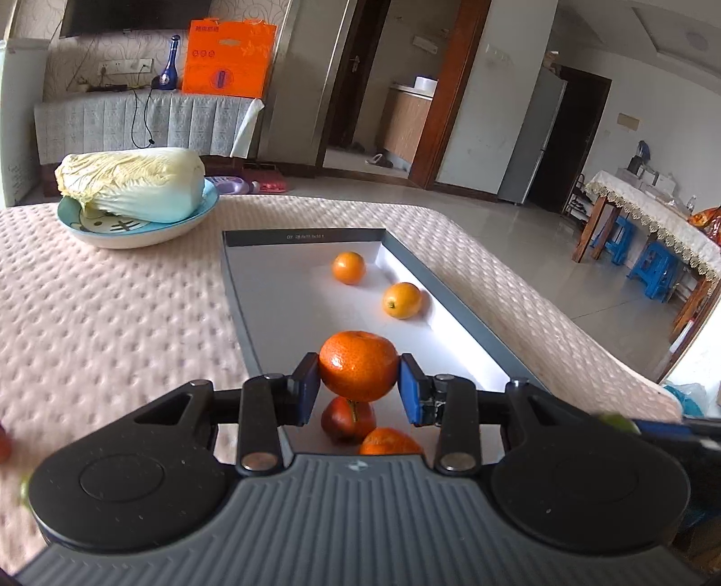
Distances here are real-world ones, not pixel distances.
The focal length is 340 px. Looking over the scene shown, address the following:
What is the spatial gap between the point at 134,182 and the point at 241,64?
53.07 inches

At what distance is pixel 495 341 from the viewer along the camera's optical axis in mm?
239

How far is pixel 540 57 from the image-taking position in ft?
7.157

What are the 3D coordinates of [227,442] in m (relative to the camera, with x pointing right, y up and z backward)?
(-0.072, -0.087, -0.158)

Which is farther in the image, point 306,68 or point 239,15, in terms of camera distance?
point 306,68

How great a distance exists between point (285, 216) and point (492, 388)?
31.9 centimetres

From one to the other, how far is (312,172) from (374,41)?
1840 mm

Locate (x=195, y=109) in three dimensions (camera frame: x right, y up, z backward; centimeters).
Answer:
(-75.7, 80.1, -127.6)

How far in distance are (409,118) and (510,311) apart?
9.906 ft

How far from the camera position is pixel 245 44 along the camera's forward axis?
1.173 meters

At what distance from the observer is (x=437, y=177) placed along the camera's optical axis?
2.622 metres

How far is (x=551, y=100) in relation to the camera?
255.7cm

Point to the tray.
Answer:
(236,289)

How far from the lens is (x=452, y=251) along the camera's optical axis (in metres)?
0.463

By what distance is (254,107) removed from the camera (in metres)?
1.371

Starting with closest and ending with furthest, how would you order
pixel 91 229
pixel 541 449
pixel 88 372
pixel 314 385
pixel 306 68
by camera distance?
1. pixel 541 449
2. pixel 314 385
3. pixel 88 372
4. pixel 91 229
5. pixel 306 68

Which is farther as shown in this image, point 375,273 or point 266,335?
point 375,273

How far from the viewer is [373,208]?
531 mm
